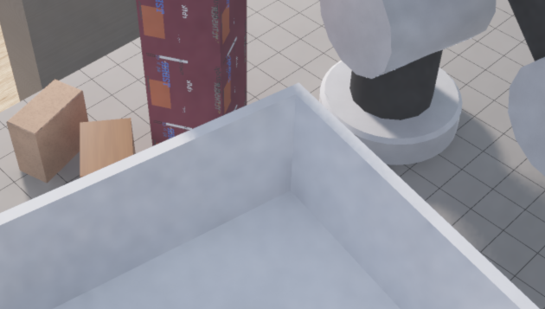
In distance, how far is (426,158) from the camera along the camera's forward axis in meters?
0.790

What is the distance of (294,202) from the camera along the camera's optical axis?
2.465 ft

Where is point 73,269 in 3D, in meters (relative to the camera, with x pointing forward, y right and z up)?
(0.651, -0.156, -0.090)

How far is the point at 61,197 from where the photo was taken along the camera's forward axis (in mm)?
594

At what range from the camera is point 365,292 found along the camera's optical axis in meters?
0.685

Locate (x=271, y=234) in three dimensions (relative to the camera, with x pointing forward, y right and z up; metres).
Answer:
(0.724, -0.001, -0.070)

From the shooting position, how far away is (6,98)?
7.125 ft

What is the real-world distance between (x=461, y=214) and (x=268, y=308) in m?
0.202

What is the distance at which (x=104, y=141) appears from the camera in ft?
2.366

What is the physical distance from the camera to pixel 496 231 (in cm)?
73.7

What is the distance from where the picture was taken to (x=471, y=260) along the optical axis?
1.848ft

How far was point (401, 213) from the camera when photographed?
2.010 feet

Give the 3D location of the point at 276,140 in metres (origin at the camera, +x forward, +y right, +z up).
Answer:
(0.702, 0.003, 0.012)
